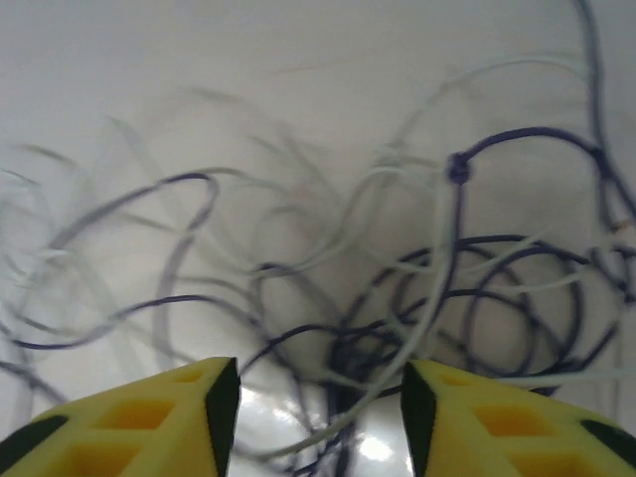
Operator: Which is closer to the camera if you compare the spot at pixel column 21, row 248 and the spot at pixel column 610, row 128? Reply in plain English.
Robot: The spot at pixel column 610, row 128 is closer to the camera.
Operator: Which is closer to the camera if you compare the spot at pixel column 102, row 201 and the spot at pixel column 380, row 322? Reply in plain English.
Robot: The spot at pixel column 380, row 322 is closer to the camera.
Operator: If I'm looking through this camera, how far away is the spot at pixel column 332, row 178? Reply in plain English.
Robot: Roughly 5.0 inches from the viewpoint.
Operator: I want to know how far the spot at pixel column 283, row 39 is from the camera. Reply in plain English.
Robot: Looks like 5.2 inches.
